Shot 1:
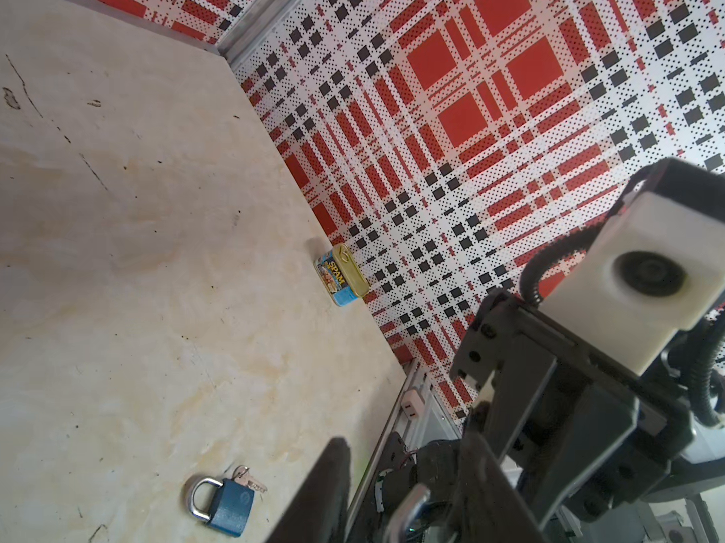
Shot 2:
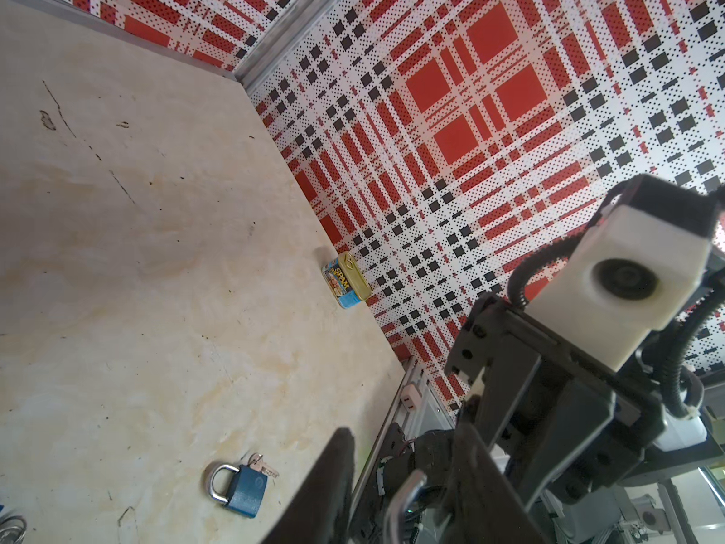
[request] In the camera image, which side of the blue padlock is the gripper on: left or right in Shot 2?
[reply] right
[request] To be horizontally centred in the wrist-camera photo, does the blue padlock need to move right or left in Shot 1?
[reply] right
